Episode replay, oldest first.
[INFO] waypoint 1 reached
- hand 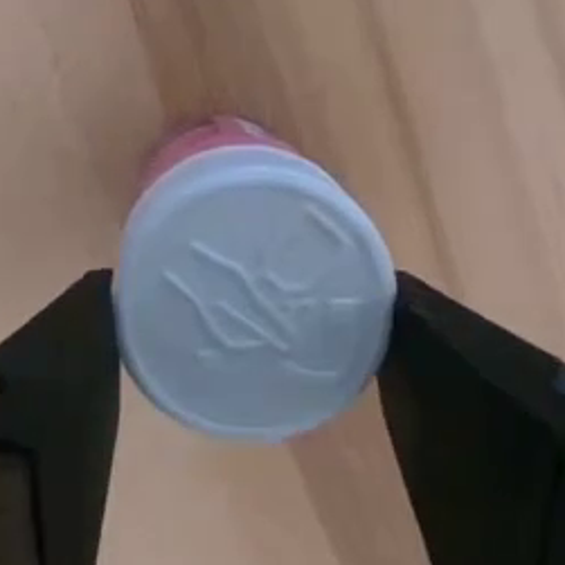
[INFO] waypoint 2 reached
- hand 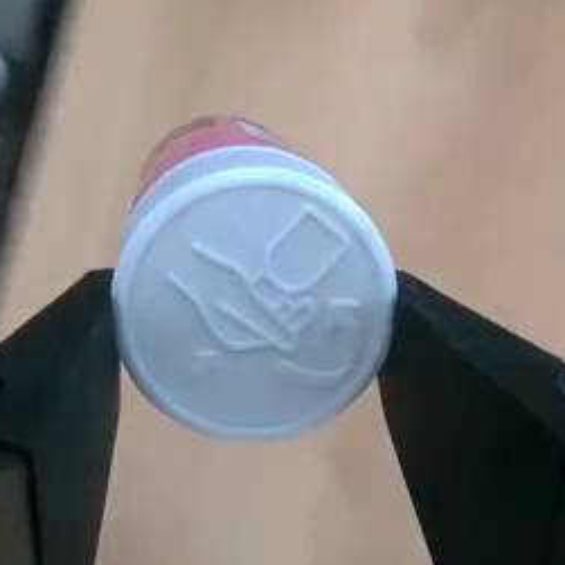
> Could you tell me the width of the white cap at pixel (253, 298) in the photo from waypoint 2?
37 millimeters.
